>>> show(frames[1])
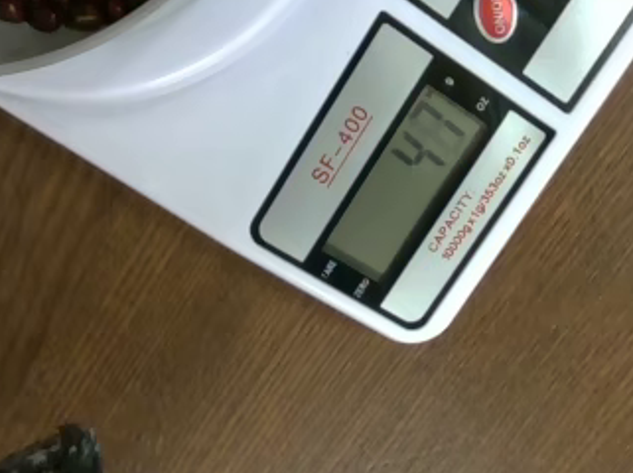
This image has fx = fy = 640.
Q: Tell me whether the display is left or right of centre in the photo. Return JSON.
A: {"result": "right"}
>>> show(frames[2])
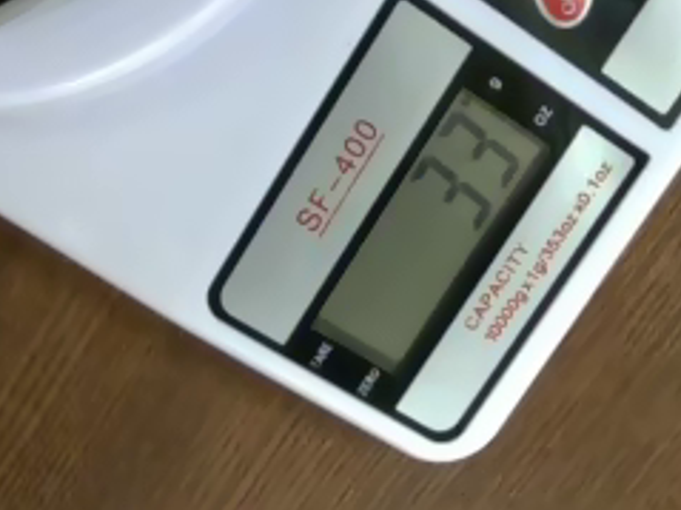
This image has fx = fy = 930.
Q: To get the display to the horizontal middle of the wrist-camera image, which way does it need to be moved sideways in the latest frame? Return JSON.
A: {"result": "left"}
